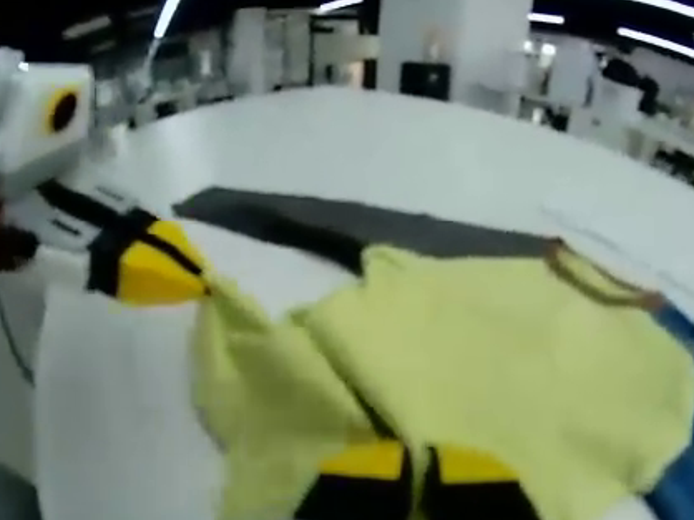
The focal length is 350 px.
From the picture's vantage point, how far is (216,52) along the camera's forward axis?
15.607 feet

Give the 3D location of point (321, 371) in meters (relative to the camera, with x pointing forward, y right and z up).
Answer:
(0.142, -0.012, -0.046)

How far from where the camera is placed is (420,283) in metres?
0.273

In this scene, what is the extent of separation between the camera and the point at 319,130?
0.783m

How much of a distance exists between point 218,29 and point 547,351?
20.635 feet

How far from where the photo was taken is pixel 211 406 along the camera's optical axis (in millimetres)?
163

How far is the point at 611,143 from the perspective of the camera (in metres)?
1.623

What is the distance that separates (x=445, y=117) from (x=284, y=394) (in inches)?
38.58

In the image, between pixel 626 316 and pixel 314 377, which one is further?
pixel 626 316

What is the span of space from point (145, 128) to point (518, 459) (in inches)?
63.66

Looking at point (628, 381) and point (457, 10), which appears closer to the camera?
point (628, 381)

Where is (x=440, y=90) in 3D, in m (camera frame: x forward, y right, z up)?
(2.372, 0.661, 1.307)

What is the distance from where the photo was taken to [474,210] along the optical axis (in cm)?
39.8

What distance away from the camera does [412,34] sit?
8.046 feet

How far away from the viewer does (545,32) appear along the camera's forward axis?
14.387 feet

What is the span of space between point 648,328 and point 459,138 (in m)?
0.598

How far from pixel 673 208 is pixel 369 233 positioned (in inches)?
22.84

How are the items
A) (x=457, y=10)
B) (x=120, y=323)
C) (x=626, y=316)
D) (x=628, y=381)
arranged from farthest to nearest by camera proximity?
(x=457, y=10)
(x=120, y=323)
(x=626, y=316)
(x=628, y=381)

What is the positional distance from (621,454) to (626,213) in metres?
0.427

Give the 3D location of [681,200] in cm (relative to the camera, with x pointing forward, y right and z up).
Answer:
(47.4, 68.9, 14.5)

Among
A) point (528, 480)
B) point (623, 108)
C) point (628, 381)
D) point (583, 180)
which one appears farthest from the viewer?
point (623, 108)

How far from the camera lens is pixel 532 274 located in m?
0.277
